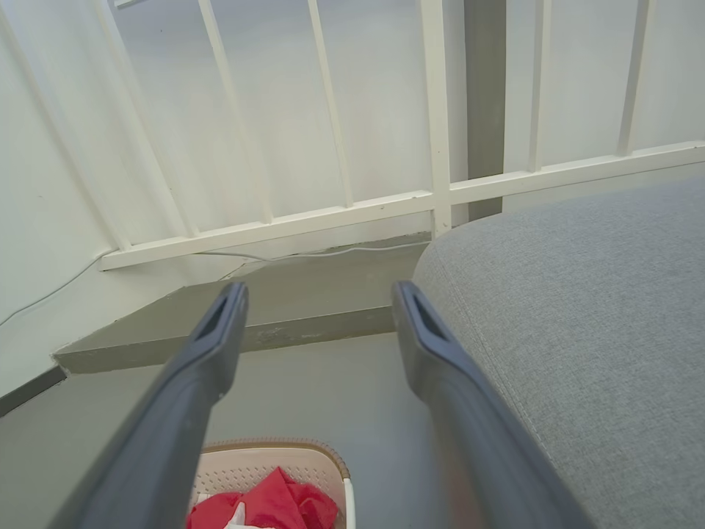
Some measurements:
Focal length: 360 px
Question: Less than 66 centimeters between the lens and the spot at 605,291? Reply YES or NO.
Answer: YES

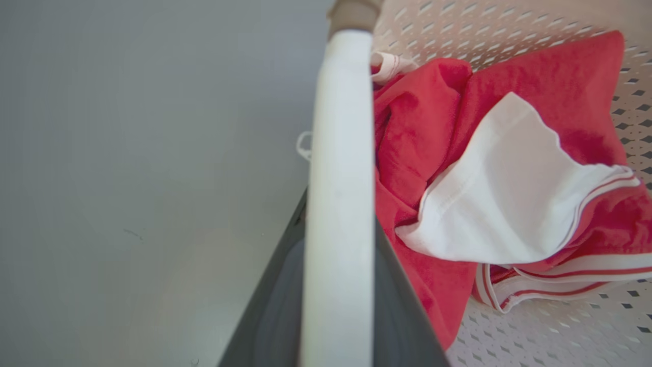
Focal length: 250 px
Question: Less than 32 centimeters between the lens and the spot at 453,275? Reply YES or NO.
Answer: YES

